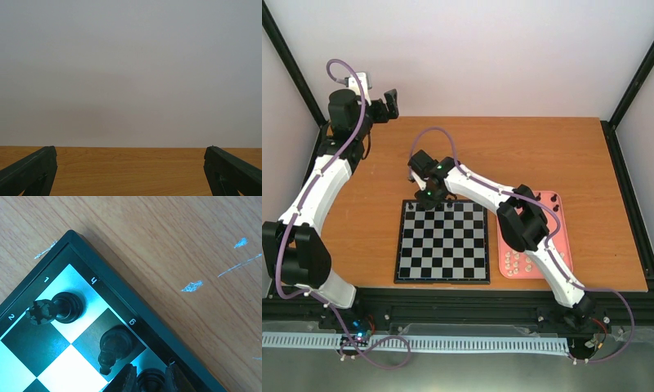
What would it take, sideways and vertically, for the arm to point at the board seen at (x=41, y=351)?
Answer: 6.6 cm to the left, then 0.1 cm up
